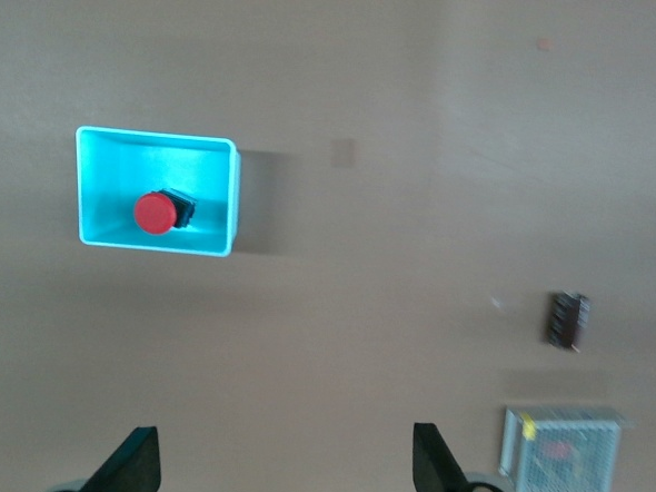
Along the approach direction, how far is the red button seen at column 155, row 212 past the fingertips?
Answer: 24.0 cm from the fingertips.
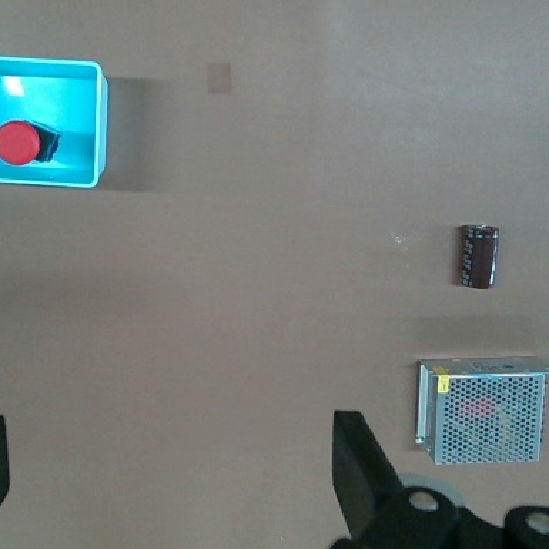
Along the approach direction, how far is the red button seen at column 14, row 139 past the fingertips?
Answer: 31.9 cm from the fingertips.
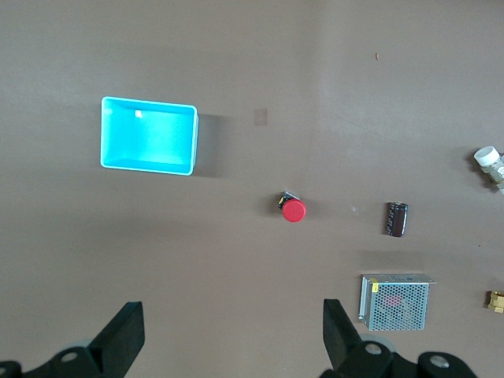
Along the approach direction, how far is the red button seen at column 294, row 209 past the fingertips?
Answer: 33.8 cm from the fingertips.
